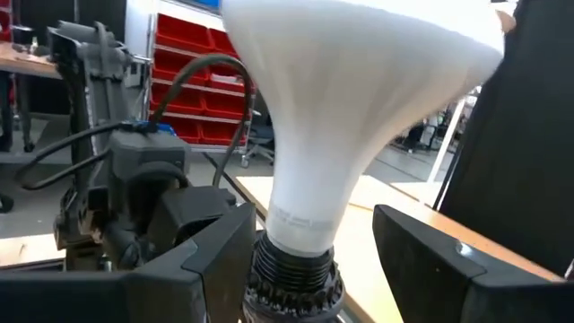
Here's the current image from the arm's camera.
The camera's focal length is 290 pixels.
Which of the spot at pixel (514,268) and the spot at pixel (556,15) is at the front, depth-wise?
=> spot at pixel (514,268)
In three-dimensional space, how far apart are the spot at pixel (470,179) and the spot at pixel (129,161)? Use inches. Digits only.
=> 48.5
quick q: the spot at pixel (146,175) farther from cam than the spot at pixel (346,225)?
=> no
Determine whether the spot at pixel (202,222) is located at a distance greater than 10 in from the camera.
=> no
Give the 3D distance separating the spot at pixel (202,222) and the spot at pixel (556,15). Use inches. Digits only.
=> 51.0
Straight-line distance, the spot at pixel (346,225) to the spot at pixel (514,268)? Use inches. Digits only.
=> 33.3
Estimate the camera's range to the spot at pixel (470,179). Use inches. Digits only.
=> 44.3
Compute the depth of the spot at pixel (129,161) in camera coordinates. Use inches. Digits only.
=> 8.6
